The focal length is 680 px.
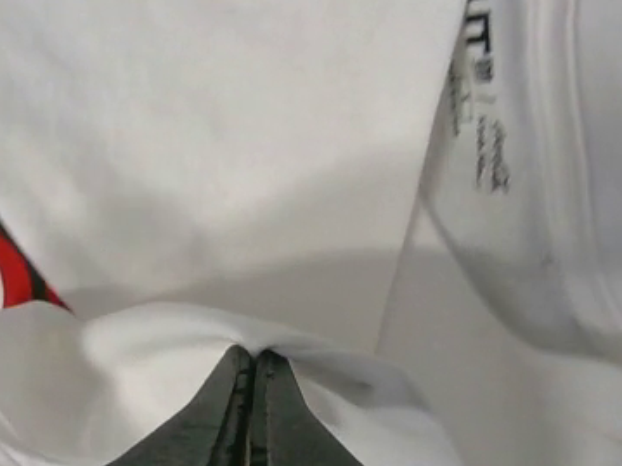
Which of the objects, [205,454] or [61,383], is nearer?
[205,454]

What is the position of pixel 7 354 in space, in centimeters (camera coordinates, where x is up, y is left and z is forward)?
(-3.6, 9.1, 19.9)

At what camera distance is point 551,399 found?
194 millimetres

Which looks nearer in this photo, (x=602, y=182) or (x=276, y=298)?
(x=602, y=182)

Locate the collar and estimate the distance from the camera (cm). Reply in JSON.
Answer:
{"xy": [579, 123], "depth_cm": 16.8}

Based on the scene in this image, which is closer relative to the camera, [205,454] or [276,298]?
[205,454]

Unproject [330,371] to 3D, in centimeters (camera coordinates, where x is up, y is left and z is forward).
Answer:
(-3.4, -0.5, 16.5)

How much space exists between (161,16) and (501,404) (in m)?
0.150

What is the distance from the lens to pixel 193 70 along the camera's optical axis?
0.201 m

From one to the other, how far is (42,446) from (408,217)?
0.128m

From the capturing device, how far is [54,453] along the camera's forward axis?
7.87 inches

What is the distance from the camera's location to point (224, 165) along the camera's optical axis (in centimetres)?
20.7

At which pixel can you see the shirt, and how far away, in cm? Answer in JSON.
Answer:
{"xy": [200, 56], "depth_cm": 19.8}

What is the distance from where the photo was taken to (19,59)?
22.2 cm

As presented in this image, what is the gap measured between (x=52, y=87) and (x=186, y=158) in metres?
0.052

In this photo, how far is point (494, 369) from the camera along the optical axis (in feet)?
0.648

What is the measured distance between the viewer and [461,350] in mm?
199

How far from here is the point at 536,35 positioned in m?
0.165

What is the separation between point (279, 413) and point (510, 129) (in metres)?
0.106
